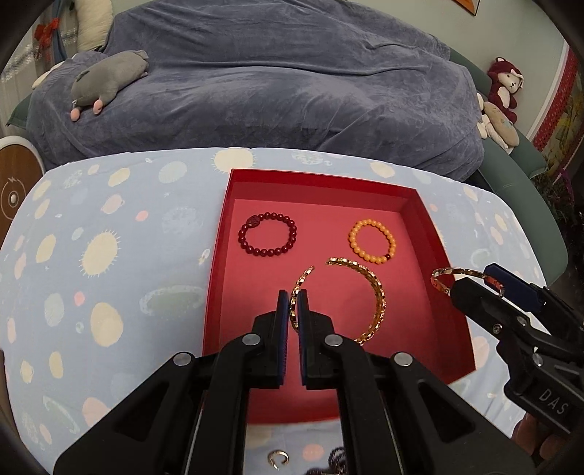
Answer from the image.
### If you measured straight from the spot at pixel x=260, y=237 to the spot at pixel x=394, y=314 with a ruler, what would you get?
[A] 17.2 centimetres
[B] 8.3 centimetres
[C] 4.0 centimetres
A

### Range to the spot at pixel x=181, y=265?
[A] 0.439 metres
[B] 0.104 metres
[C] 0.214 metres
C

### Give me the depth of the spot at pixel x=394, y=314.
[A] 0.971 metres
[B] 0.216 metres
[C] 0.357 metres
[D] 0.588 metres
B

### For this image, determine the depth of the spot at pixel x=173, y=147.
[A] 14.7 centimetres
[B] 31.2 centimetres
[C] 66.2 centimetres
C

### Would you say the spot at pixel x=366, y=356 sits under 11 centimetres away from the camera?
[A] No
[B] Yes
B

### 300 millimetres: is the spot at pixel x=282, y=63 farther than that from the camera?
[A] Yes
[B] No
A

